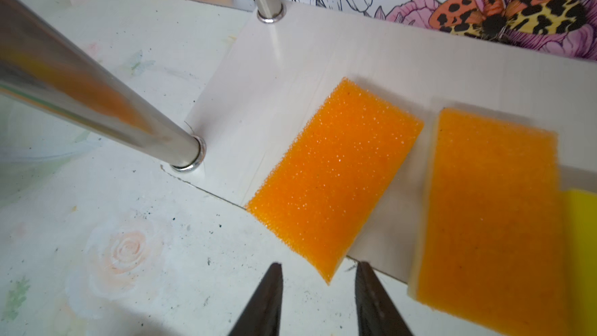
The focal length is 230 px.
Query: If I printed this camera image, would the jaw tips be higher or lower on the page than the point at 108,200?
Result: lower
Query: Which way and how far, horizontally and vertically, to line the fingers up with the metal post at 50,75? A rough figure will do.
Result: left by 4 in, up by 3 in
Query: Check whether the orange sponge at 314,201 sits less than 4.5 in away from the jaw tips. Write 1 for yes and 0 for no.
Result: 1
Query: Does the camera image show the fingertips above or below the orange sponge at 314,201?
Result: below
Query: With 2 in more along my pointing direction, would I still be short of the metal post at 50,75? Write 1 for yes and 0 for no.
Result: 0
